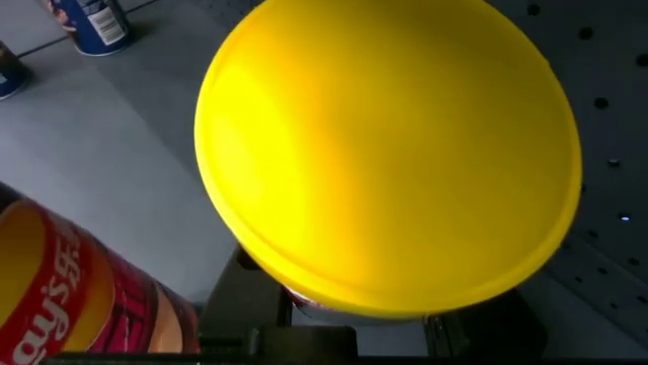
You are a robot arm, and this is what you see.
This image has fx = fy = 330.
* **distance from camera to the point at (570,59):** 6.3 in
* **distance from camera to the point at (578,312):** 9.5 in
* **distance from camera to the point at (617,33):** 5.6 in
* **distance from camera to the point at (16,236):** 3.3 in
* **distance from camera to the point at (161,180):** 11.3 in
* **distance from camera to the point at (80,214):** 10.5 in
